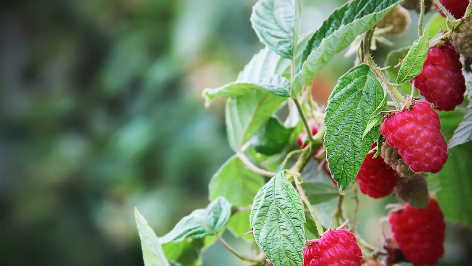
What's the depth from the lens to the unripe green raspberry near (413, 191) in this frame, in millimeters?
About 228 millimeters.
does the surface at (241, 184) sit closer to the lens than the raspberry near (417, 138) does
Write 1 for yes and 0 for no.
0
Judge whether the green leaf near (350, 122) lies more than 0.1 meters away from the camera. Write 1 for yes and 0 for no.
1
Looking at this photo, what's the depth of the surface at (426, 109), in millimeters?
About 192 millimeters.
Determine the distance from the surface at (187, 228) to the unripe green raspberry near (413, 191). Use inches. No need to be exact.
About 3 inches.
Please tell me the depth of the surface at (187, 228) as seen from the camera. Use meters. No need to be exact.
About 0.24 meters.
